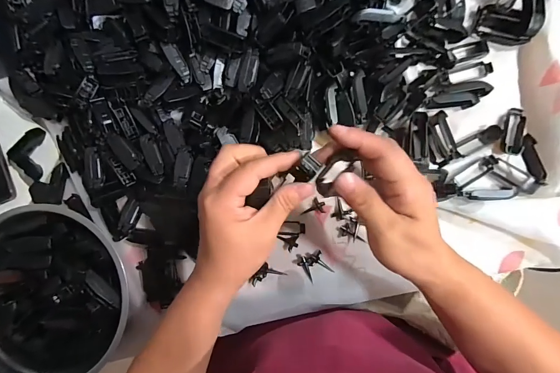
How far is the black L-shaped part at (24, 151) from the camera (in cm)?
40.7
